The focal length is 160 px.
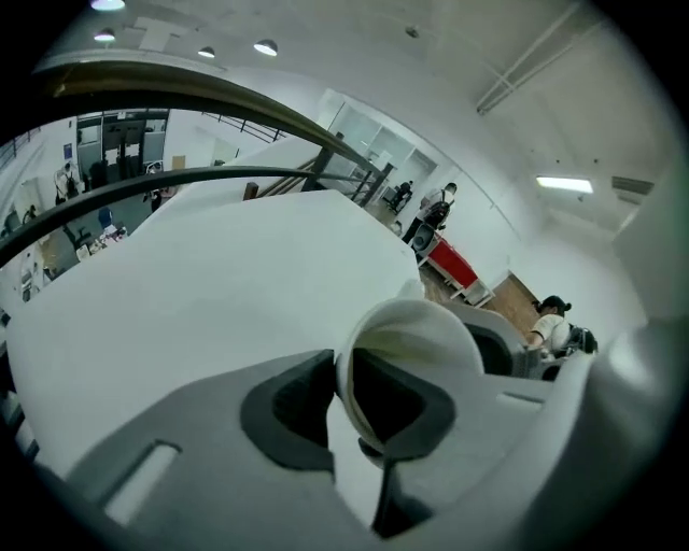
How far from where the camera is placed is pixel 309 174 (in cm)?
79.2

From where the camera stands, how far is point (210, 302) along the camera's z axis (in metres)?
0.184

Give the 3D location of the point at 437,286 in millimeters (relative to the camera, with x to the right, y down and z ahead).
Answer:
(2129, 319, 3393)

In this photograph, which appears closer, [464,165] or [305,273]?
[305,273]

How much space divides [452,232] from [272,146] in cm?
420.0

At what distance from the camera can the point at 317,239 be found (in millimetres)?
434

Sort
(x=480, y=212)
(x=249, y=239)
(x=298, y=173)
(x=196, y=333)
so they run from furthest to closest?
(x=480, y=212) → (x=298, y=173) → (x=249, y=239) → (x=196, y=333)

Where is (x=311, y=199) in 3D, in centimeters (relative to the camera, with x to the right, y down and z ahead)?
(-12.8, -29.0, 60.5)

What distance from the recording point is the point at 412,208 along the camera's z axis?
15.417 ft

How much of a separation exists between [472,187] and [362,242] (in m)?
4.135

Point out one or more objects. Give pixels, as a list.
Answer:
- cup (415, 334)

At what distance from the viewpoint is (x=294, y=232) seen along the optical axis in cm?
39.7

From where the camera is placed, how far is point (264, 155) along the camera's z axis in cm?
193.8

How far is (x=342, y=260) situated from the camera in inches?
16.98

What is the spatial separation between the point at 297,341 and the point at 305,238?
267 millimetres

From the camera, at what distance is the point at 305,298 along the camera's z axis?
0.281m

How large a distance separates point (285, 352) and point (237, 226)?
0.891 feet

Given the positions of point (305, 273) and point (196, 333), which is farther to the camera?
point (305, 273)
